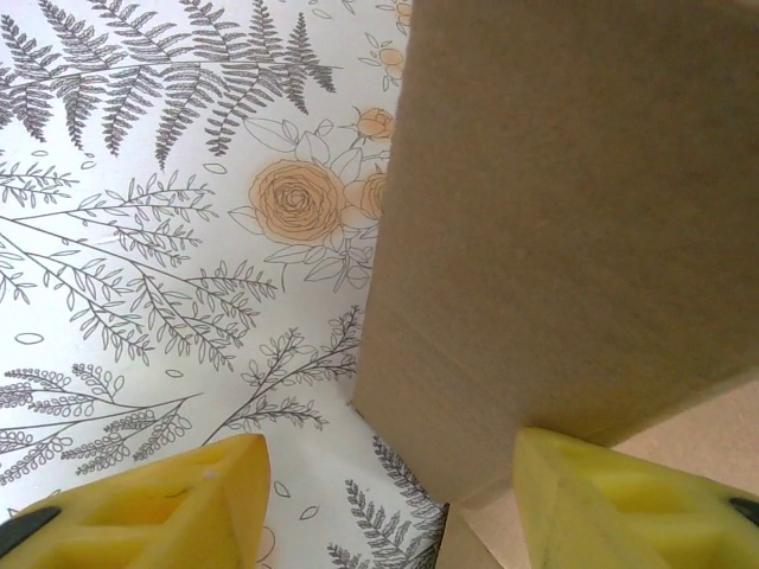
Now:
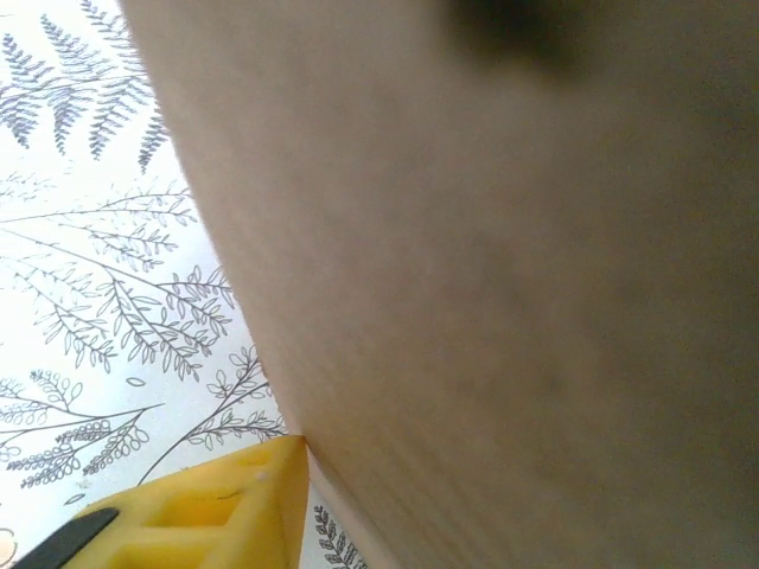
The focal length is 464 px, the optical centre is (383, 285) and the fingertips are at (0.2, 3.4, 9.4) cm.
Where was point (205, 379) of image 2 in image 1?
[239, 369]
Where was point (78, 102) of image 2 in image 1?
[89, 93]
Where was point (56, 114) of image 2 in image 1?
[67, 105]
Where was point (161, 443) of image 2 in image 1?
[204, 430]
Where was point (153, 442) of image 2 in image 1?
[196, 429]
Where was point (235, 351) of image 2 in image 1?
[265, 342]
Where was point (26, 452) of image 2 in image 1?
[78, 441]
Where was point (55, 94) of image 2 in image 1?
[64, 83]
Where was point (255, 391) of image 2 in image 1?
[286, 379]
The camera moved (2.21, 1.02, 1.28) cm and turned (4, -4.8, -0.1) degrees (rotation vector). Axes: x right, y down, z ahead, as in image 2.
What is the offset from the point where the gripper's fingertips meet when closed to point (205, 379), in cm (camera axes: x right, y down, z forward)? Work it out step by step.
Same point in image 1: (239, 369)
Lens distortion: small
Corrected for the turn = (239, 369) rotated by (-4, 4.8, 0.1) degrees = (279, 400)
Disparity in x = 279 − 205 = 74 px
Pixels from centre = 279 − 383 = -104 px
Depth = (focal length × move right − pixels from centre × move ahead) ÷ disparity = (464 × 2.21 − (-104) × 1.28) ÷ 74 = (1025.44 − (-133.12)) ÷ 74 = 1158.56 ÷ 74 = 15.7 cm
Right of the camera = (x − centre x) × depth ÷ focal length = (205 − 383) × 15.7 ÷ 464 = -6.0 cm
Down from the camera = (y − centre y) × depth ÷ focal length = (379 − 285) × 15.7 ÷ 464 = 3.2 cm
Offset = (right, down, depth) − fingertips = (-6.0, 3.2, 15.7) − (0.2, 3.4, 9.4) = (-6.2, -0.2, 6.3) cm
Between the fingers? no
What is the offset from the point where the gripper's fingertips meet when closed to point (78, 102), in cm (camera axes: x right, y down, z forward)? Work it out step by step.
Same point in image 1: (89, 93)
Lens distortion: small
Corrected for the turn = (89, 93) rotated by (-4, 4.8, 0.1) degrees = (148, 137)
Disparity in x = 148 − 78 = 70 px
Pixels from centre = 148 − 383 = -235 px
Depth = (focal length × move right − pixels from centre × move ahead) ÷ disparity = (464 × 2.21 − (-235) × 1.28) ÷ 70 = (1025.44 − (-300.8)) ÷ 70 = 1326.24 ÷ 70 = 18.9 cm
Right of the camera ≈ -12.6 cm
Down from the camera ≈ -7.6 cm
Offset = (right, down, depth) − fingertips = (-12.6, -7.6, 18.9) − (0.2, 3.4, 9.4) = (-12.8, -11.0, 9.5) cm
Between the fingers? no
